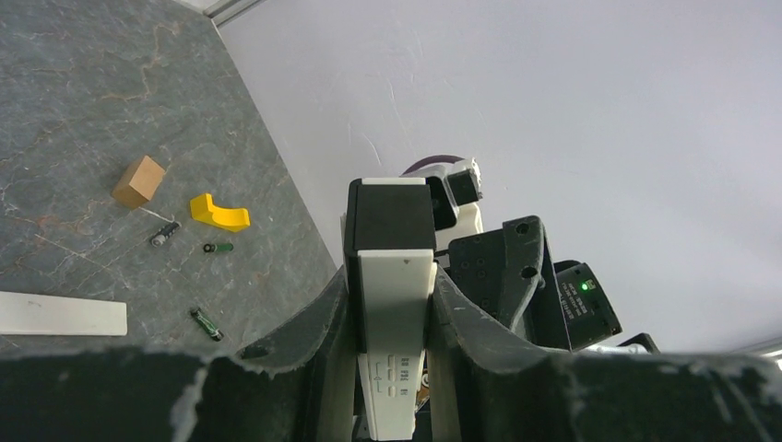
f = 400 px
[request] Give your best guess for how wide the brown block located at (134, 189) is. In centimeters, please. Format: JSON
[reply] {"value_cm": 3.2}
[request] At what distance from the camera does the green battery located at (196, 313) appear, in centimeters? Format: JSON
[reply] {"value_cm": 41.3}
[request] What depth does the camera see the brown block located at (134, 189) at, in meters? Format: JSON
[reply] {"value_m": 0.374}
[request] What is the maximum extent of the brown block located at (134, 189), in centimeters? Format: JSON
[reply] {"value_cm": 5.3}
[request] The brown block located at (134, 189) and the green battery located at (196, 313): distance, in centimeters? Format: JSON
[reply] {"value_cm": 13.9}
